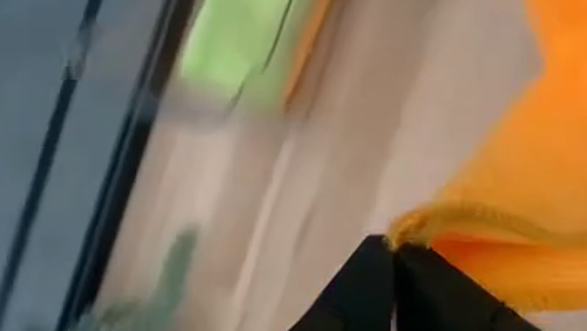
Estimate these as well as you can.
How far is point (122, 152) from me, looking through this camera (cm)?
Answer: Around 54.6 centimeters.
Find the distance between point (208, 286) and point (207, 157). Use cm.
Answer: It comes to 11.4 centimeters.
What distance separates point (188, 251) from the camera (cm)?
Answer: It's roughly 48.7 centimeters from the lens.
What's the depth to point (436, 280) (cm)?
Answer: 8.1 centimeters.
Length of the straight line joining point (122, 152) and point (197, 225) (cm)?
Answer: roughly 12.1 centimeters
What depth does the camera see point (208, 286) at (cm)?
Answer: That's 47.3 centimeters.
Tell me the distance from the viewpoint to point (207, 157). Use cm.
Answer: About 49.1 centimeters.
